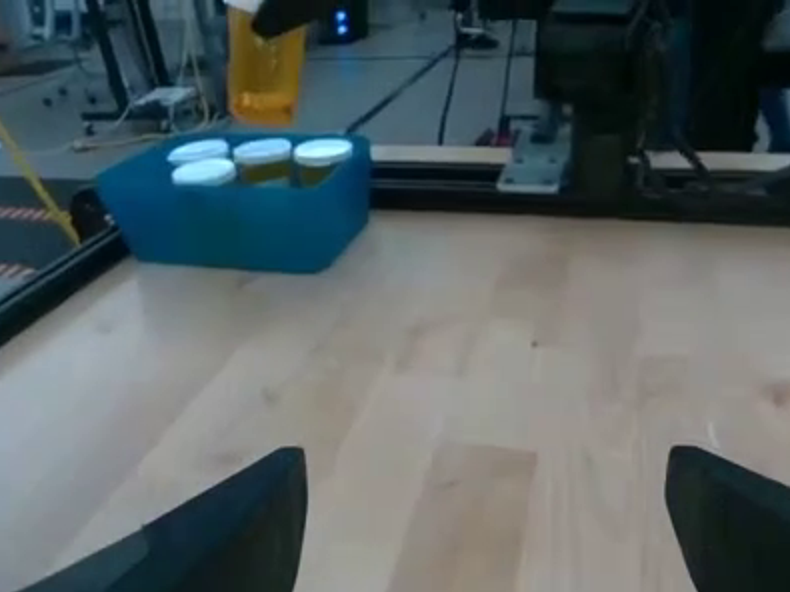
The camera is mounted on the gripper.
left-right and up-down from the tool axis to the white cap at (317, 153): Left: 9.8 cm, then up: 4.0 cm.
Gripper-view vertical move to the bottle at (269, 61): Up.
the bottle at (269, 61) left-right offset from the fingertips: Left: 10.1 cm.
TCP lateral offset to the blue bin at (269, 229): Left: 12.6 cm.
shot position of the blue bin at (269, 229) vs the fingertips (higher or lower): Higher.
